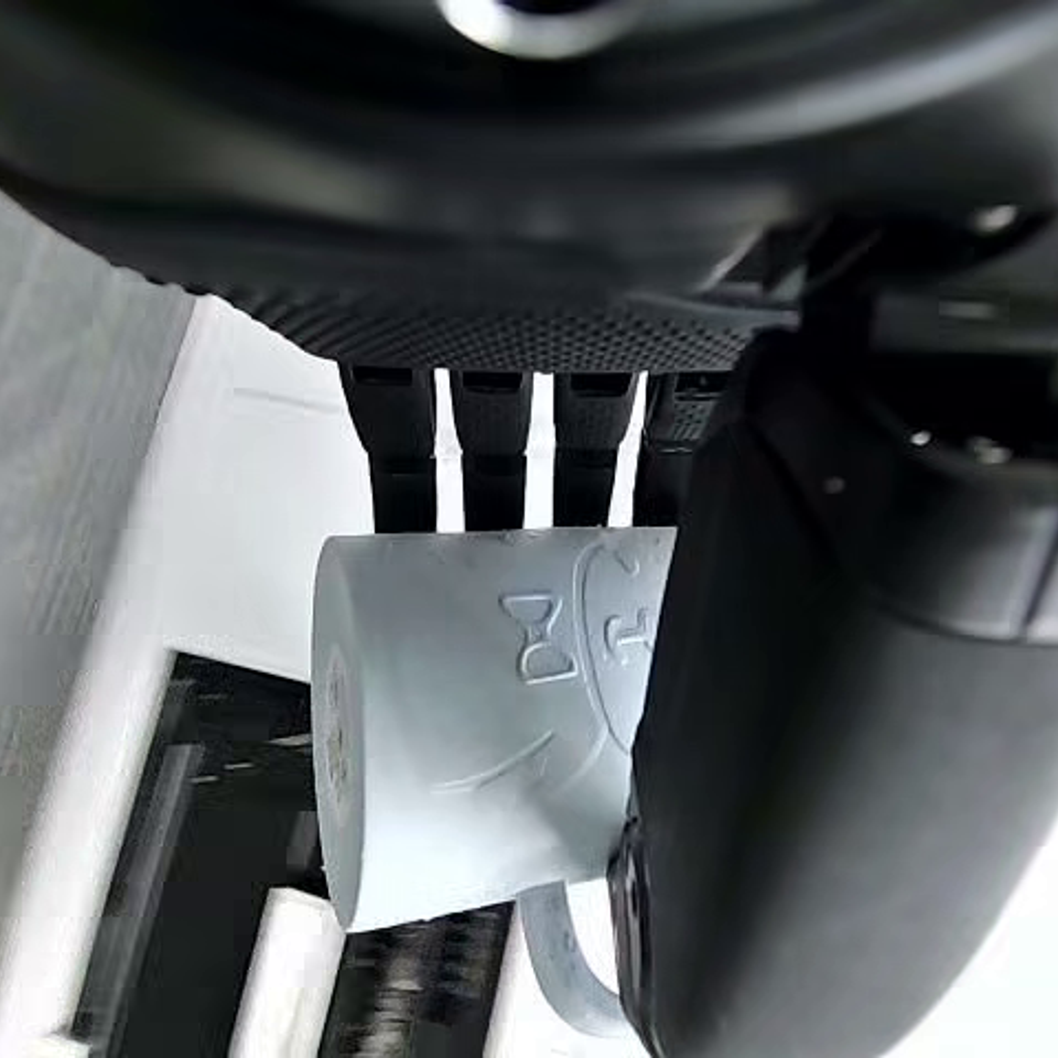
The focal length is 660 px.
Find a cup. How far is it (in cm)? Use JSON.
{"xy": [472, 730], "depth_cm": 10.4}
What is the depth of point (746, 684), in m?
0.051
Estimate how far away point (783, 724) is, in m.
0.047
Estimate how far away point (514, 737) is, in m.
0.105
